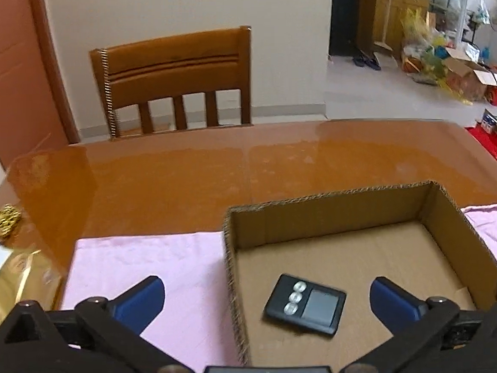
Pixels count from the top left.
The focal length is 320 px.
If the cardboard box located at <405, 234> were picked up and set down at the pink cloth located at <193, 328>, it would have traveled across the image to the left.
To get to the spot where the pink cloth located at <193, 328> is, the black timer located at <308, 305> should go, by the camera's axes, 10.8cm to the left, 2.7cm down and 0.6cm forward.
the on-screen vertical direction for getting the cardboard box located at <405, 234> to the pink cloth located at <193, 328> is down
